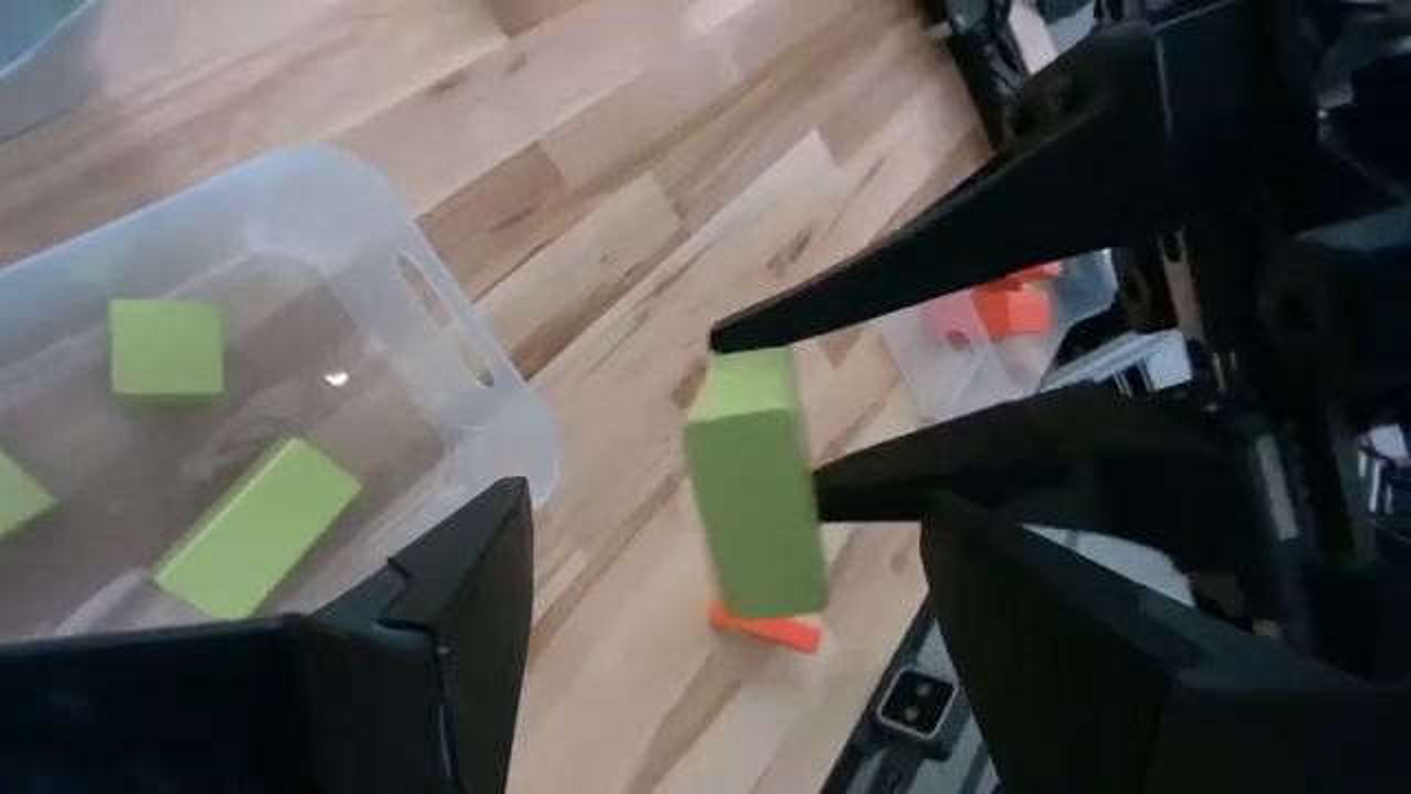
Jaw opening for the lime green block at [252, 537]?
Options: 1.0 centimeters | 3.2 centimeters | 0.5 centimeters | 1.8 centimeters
3.2 centimeters
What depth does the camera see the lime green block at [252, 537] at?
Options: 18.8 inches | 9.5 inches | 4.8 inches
9.5 inches
